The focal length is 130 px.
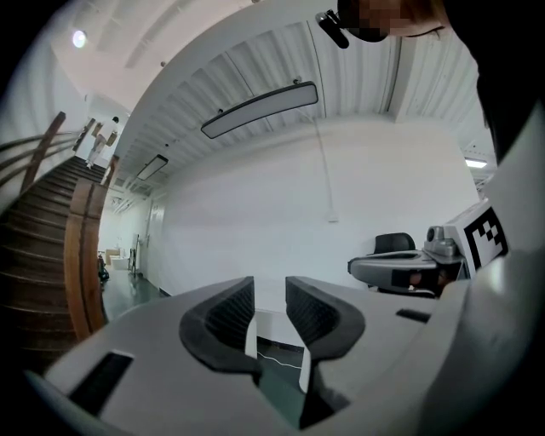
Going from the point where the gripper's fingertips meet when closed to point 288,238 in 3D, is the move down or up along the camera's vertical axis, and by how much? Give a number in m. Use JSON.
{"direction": "down", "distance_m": 0.173}

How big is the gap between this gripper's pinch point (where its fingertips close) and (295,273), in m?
1.16

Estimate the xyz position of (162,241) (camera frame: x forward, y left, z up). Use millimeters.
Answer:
(2211, 2321, -544)

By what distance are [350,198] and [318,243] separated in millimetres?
519

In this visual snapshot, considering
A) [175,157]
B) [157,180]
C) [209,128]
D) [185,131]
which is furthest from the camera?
[157,180]

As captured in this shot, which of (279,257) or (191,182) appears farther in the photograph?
(191,182)

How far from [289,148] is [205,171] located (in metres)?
1.49

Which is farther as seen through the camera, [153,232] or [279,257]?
[153,232]

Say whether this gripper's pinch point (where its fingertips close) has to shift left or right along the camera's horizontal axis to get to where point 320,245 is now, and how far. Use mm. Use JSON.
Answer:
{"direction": "right", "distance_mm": 440}

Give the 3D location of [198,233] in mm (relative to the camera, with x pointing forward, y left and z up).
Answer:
(1768, 1093, -269)

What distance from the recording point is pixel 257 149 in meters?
1.67

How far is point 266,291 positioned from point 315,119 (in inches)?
85.58

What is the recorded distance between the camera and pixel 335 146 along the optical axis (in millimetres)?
1244

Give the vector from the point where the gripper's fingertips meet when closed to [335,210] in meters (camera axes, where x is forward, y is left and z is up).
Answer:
(1.011, -0.586, 0.102)

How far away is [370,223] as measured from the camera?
3.191ft

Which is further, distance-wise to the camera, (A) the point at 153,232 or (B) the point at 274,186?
(A) the point at 153,232

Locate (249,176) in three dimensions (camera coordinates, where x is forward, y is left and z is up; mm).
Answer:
(1611, 291, 512)

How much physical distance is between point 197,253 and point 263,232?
1116mm

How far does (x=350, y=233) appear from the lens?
1.03m

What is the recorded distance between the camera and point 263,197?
1.45 metres

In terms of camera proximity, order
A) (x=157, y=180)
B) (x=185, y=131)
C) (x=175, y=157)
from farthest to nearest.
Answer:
(x=157, y=180)
(x=175, y=157)
(x=185, y=131)

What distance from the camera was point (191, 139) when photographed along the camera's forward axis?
5.573 feet

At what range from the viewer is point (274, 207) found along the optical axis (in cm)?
137.3

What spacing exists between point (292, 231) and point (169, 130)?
2.30 metres

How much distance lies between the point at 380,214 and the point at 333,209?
1.444 feet

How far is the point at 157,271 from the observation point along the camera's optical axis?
2132mm

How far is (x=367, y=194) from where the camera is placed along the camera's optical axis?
3.381ft
